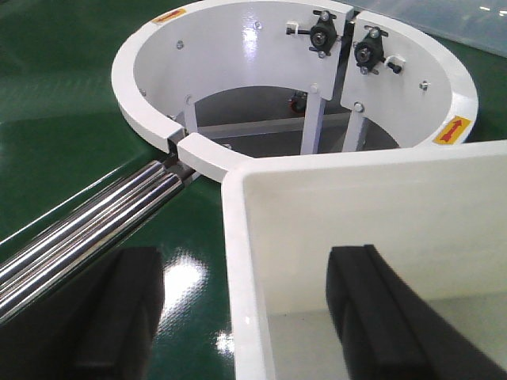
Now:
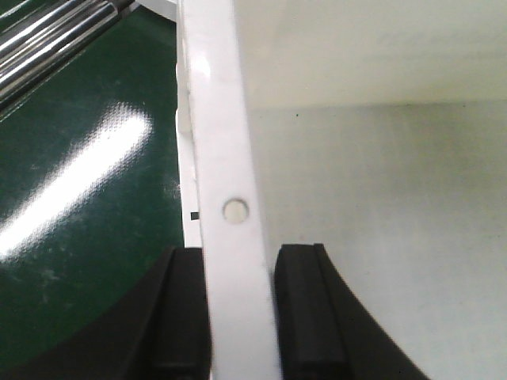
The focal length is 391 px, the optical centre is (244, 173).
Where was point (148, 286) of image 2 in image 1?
on the gripper
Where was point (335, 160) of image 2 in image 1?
hidden
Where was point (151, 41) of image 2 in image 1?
[211, 207]
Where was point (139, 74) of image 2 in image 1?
[198, 239]
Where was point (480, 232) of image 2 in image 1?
out of view
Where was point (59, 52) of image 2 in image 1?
[126, 222]
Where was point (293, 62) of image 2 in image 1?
hidden
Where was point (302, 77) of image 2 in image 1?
hidden
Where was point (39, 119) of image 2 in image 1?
hidden
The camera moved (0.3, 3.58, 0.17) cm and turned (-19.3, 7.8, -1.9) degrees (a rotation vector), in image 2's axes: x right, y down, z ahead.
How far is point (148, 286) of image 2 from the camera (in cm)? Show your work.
Match in image 1: it moves with the camera, so can't triangulate
Estimated depth: about 8.8 cm
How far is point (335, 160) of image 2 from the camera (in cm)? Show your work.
Match in image 1: hidden, so can't triangulate
Estimated depth: about 33.0 cm
